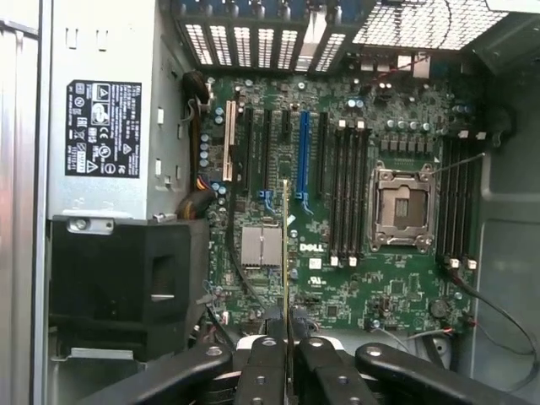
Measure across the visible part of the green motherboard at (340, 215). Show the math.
Real span ≈ 28.7 cm
Opposite edges: (339, 76), (342, 328)
Apparent span = √((342 - 339)² + (328 - 76)²) = 252 px
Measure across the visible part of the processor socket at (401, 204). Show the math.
Real span ≈ 8.3 cm
Opposite edges: (400, 245), (402, 171)
Apparent span = √((402 - 400)² + (245 - 171)²) = 74 px
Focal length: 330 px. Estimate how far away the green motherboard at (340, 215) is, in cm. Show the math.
Distance from the camera = focal length × real span / apparent span = 330 × 28.7 / 252 = 37.6 cm
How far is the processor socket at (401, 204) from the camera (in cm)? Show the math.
Distance from the camera = focal length × real span / apparent span = 330 × 8.3 / 74 = 37.0 cm
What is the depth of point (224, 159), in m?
0.370
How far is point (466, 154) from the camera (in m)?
0.377
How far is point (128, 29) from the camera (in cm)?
22.0
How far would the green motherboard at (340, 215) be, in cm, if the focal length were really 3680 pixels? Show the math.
Distance from the camera = focal length × real span / apparent span = 3680 × 28.7 / 252 = 419.1 cm
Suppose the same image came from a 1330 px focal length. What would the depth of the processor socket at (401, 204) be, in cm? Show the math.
Distance from the camera = focal length × real span / apparent span = 1330 × 8.3 / 74 = 149.2 cm
